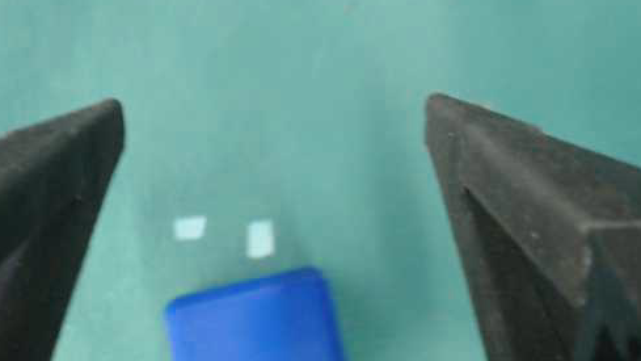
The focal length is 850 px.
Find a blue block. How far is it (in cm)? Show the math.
Location: (251, 323)
Edge pixels: (169, 343), (338, 315)
Span in pixels = √((338 − 169)² + (343 − 315)²) = 171 px
Real span ≈ 4.5 cm
Distance from the camera = focal length × real span ÷ span in pixels = 850 × 4.5 ÷ 171 = 22.4 cm
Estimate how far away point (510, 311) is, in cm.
12.3
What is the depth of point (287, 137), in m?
0.25
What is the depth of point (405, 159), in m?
0.25
